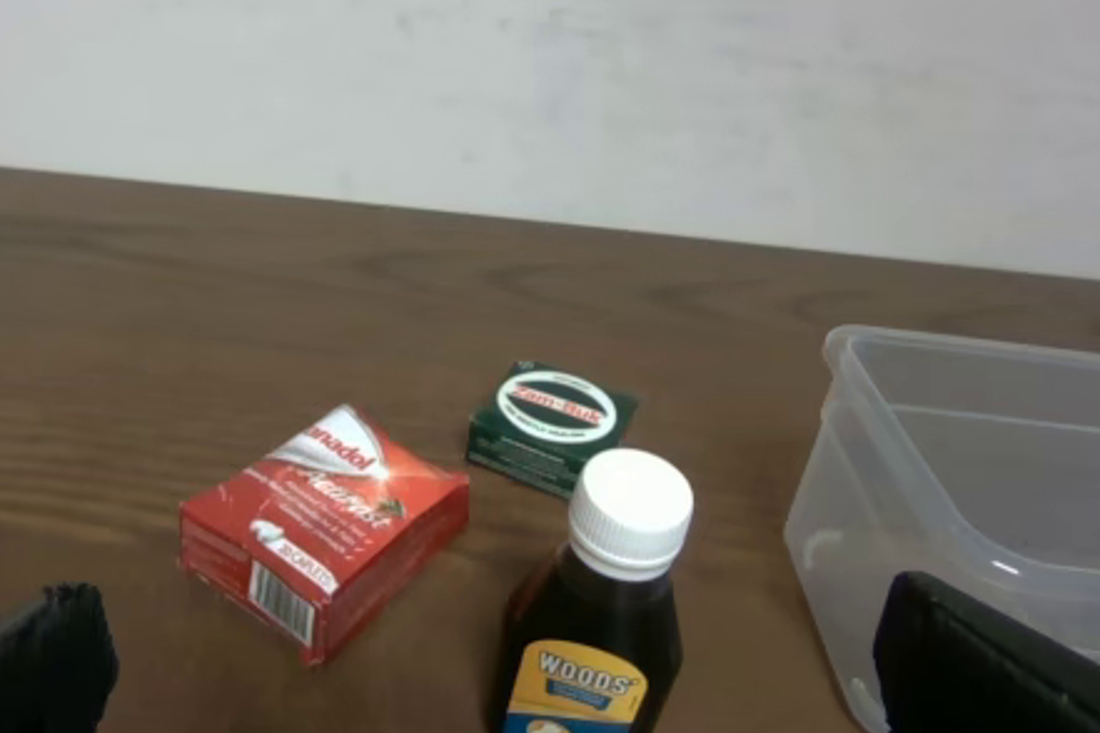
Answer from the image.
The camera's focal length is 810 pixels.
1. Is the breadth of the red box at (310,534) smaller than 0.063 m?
No.
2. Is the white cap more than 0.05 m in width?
No.
